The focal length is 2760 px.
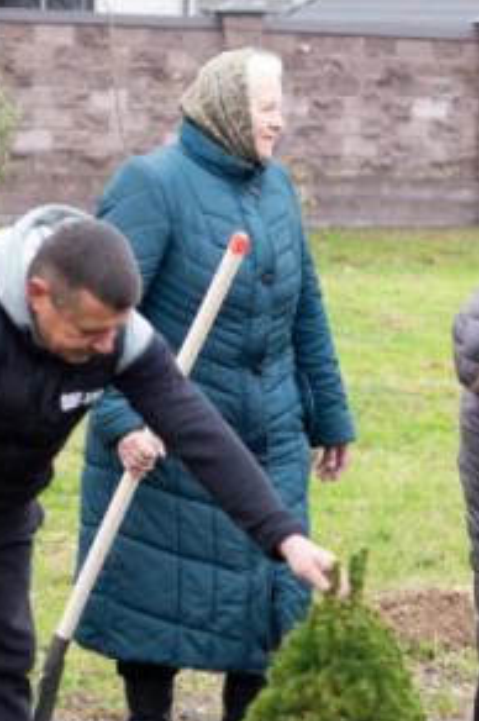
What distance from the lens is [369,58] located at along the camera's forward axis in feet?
89.8

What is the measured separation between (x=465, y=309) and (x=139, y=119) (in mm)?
20857

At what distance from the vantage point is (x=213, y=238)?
22.6ft

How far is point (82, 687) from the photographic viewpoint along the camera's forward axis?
845cm

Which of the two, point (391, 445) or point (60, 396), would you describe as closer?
point (60, 396)

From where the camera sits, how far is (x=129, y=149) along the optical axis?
2619 cm

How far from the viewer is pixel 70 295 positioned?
5.14 metres

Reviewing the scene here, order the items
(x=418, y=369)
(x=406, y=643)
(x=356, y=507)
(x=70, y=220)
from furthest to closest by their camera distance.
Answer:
(x=418, y=369), (x=356, y=507), (x=406, y=643), (x=70, y=220)

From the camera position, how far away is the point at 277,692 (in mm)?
5289

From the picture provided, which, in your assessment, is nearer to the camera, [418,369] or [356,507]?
[356,507]

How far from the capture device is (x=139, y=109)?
26.4m

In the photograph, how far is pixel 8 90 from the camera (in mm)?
25677

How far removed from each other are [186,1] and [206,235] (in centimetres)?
2982

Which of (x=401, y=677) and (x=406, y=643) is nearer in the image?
(x=401, y=677)

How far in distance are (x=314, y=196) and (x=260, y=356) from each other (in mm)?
20476

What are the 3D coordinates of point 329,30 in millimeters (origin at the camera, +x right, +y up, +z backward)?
(887, 3243, -27078)

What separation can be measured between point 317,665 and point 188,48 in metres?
21.6

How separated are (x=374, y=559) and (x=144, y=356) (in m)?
5.34

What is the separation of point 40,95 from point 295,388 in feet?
63.0

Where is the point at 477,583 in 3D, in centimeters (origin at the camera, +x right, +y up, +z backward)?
(52, -49, -607)

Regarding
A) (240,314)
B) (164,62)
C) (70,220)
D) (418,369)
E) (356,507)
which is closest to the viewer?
(70,220)

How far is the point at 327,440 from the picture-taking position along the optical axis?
7.28 metres

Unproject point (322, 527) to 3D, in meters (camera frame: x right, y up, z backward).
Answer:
(0.34, -0.68, -11.33)
